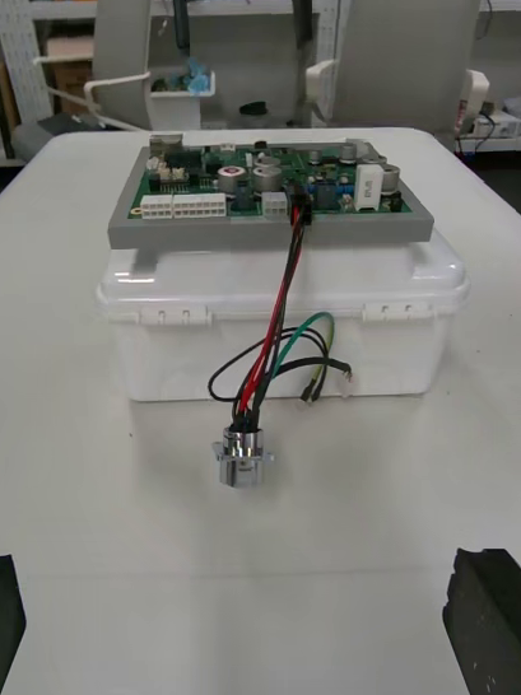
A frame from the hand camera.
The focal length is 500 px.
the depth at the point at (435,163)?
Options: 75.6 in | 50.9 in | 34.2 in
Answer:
34.2 in
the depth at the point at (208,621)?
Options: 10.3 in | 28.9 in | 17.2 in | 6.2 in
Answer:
10.3 in
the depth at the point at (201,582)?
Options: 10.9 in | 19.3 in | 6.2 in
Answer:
10.9 in
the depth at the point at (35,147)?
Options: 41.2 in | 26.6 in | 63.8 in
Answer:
63.8 in
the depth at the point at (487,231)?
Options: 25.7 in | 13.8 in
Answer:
25.7 in
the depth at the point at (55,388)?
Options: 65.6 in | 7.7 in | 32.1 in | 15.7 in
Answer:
15.7 in
